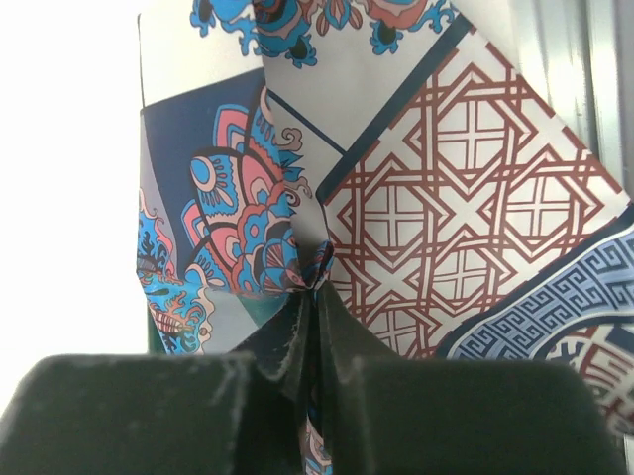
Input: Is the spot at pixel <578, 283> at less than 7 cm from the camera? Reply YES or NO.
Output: NO.
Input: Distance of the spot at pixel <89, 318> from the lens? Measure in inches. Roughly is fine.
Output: 8 in.
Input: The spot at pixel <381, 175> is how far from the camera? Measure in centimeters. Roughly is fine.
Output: Around 14 cm.
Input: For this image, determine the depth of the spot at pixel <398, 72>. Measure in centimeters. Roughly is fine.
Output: Estimated at 13 cm.
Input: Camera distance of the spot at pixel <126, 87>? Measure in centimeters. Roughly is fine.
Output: Looks like 15 cm.
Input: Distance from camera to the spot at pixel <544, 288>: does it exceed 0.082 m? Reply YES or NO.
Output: YES.
